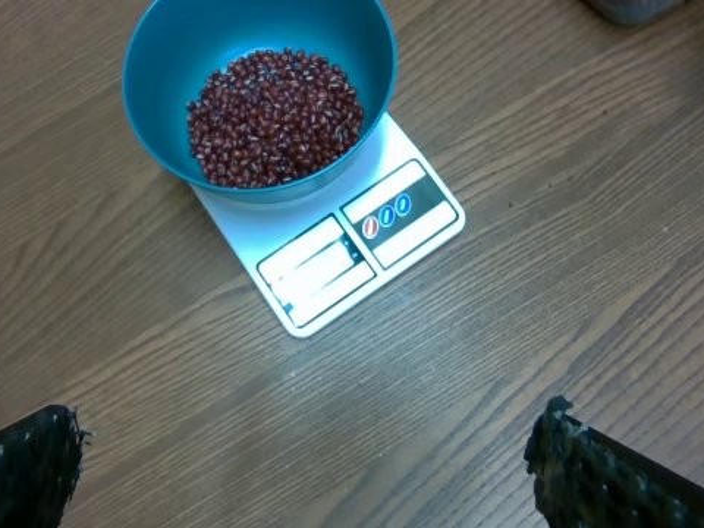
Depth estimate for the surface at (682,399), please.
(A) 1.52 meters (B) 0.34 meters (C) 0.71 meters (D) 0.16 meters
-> (B)
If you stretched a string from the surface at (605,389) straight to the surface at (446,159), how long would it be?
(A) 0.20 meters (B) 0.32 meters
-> (A)
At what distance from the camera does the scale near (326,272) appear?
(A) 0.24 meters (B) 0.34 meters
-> (B)
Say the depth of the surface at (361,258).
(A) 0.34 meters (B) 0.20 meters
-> (A)
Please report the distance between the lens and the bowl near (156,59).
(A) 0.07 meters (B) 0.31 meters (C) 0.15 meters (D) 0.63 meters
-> (B)
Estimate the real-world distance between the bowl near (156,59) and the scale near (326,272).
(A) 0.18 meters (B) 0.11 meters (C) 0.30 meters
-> (A)
